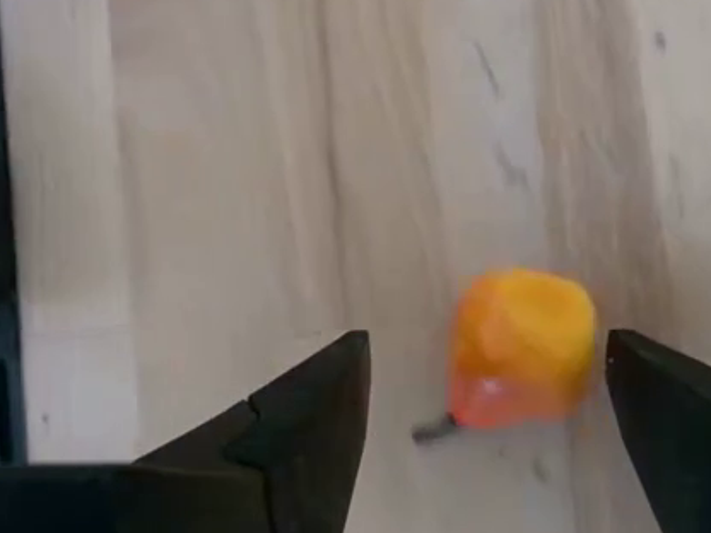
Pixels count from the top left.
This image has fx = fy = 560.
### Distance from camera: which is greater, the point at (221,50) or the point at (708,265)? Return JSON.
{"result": "point at (221,50)"}

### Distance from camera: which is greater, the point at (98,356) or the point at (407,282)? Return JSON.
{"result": "point at (98,356)"}

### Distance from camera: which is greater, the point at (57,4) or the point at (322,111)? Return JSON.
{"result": "point at (57,4)"}

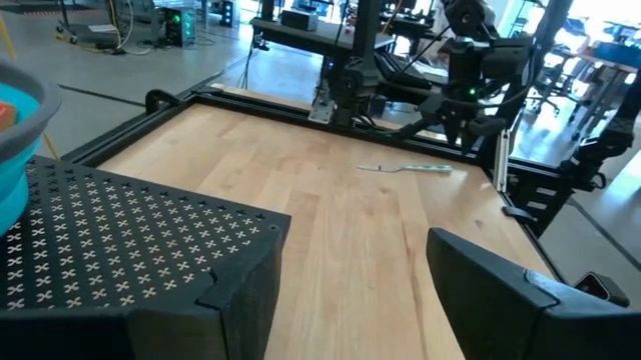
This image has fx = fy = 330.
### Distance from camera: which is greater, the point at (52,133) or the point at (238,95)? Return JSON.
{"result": "point at (52,133)"}

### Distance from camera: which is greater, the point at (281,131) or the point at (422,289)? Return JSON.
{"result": "point at (281,131)"}

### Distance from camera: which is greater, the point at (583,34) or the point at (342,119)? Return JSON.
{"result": "point at (583,34)"}

